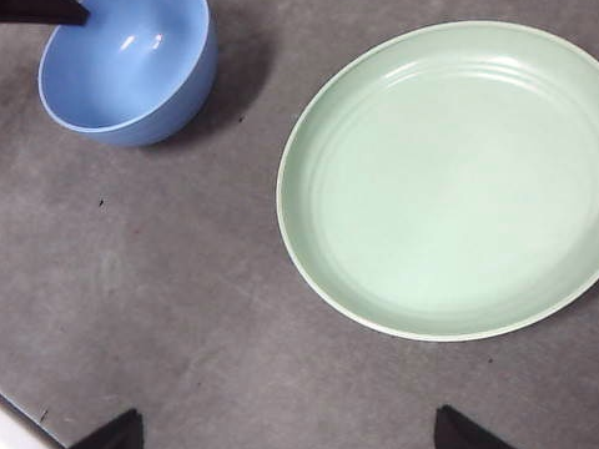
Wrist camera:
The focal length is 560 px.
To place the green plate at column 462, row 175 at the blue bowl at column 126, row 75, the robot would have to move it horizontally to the left in the image.
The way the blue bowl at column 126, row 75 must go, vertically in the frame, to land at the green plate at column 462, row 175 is down.
